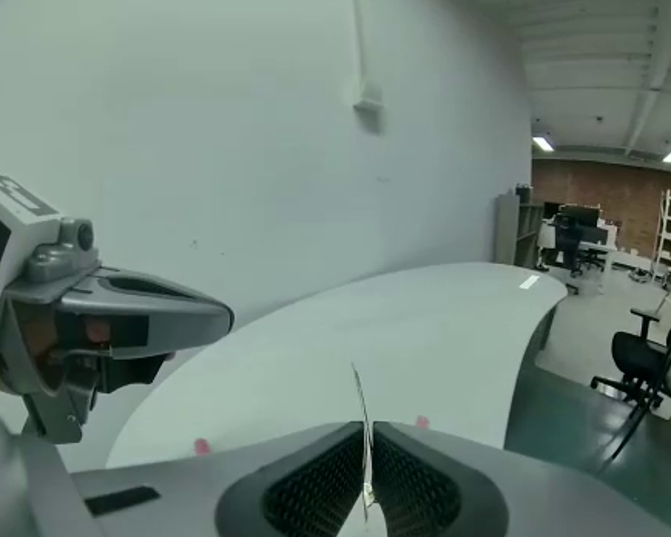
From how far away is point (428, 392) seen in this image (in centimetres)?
27.5

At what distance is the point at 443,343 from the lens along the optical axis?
0.373 metres

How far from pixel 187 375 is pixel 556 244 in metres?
3.881

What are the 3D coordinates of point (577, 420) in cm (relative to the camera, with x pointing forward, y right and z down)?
(64.1, 119.8, 72.4)

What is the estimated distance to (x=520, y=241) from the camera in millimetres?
1353

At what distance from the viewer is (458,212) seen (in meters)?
1.041

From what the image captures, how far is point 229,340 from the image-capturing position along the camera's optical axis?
49.5cm

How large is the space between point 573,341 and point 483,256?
147.9cm

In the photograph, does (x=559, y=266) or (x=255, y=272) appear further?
(x=559, y=266)

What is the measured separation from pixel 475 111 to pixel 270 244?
4.016 ft

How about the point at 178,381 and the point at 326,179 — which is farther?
the point at 326,179

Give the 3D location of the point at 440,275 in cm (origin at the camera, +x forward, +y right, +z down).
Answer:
(72.3, 34.2, 1.7)

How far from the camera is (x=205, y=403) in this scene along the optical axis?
1.030 feet

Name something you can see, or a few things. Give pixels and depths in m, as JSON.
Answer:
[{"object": "thin pinkish stick", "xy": [363, 405], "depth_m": 0.275}]

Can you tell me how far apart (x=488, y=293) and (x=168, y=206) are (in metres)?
0.790

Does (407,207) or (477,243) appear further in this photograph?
(477,243)

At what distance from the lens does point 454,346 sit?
0.360 meters

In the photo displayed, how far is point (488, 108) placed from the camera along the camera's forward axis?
1.071 m
